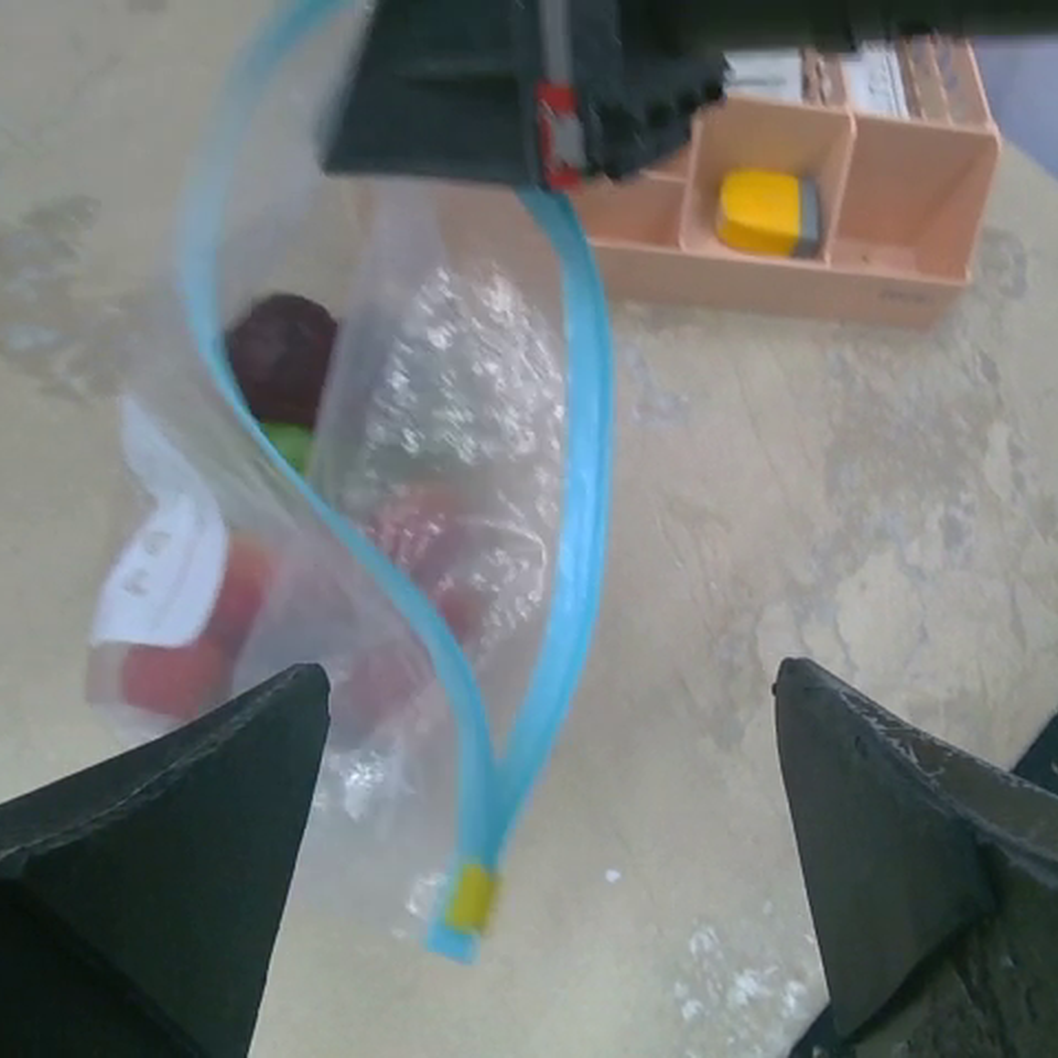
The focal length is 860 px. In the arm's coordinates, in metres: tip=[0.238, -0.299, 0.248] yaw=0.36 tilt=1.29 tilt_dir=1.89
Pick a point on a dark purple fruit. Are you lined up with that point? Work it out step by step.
Dark purple fruit: at (281, 342)
Where the gripper would land if lowered vertically: (488, 842)
Error right in the image ≈ -0.086 m
Error up in the image ≈ 0.149 m
Image right, in the arm's axes = (cos(yaw), sin(yaw)) = (cos(0.36), sin(0.36)) = (0.936, 0.352)
Image up, in the arm's axes = (-sin(yaw), cos(yaw)) = (-0.352, 0.936)
Move = error right * image right + error up * image up = -0.086 * (0.936, 0.352) + 0.149 * (-0.352, 0.936) = (-0.133, 0.109) m
New position = tip + move = (0.238, -0.299) + (-0.133, 0.109) = (0.105, -0.190) m
Length of the move = sqrt((-0.133)^2 + 0.109^2) = 0.172 m
Lined up (within 0.02 m)? 0.172 >= 0.02, so no
